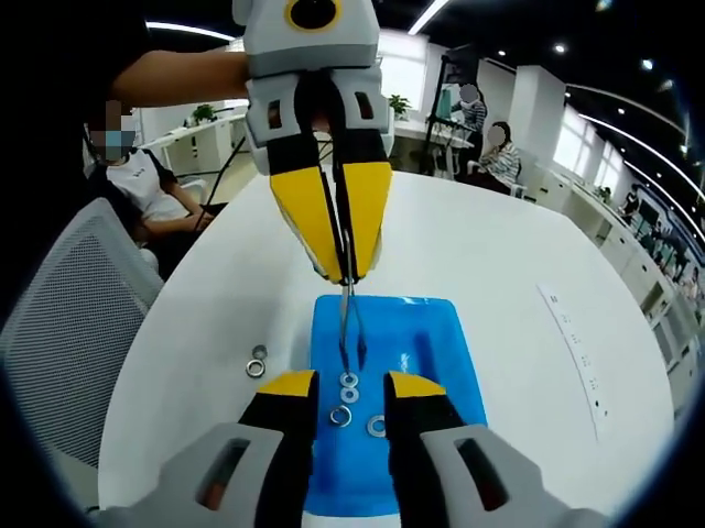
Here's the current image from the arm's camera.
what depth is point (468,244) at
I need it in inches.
Roughly 14.9 inches.
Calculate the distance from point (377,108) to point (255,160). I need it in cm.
Roughly 6.7 centimetres.
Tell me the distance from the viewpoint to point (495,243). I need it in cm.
Roughly 39.3 centimetres.
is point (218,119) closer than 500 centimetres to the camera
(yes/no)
Yes.
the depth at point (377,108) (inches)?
Roughly 3.9 inches.
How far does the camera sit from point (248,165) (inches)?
Roughly 114.9 inches.
